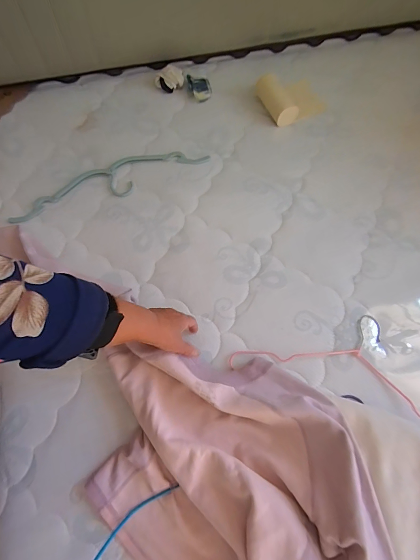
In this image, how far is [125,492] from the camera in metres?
0.413

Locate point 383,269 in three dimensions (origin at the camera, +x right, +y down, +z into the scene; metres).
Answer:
(0.346, -0.022, 0.572)

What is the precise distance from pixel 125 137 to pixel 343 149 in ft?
1.708

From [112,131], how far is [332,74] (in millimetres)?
621

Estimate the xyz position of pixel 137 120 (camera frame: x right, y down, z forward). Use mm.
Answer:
(-177, -393, 706)

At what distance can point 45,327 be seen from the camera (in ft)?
0.838

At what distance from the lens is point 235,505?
1.228 ft

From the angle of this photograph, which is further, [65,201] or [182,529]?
[65,201]

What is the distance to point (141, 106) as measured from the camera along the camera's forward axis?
0.726m

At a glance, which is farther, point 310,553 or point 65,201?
point 65,201

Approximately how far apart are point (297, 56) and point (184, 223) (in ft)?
2.173

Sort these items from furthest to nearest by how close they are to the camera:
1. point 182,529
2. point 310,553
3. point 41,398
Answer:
point 41,398, point 182,529, point 310,553

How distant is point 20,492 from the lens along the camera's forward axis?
0.417 meters

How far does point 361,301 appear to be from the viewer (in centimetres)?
54.3

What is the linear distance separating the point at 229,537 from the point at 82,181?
0.672 metres

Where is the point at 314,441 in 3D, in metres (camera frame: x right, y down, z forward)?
(0.148, 0.227, 0.406)

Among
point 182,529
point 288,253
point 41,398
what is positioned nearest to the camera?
point 182,529

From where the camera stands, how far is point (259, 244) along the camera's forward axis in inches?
23.02

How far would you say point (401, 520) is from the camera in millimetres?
377

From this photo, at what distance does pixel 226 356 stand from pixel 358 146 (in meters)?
0.591

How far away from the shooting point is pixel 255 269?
0.566 metres

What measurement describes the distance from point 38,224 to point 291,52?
848mm

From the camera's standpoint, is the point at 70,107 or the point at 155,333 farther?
the point at 70,107
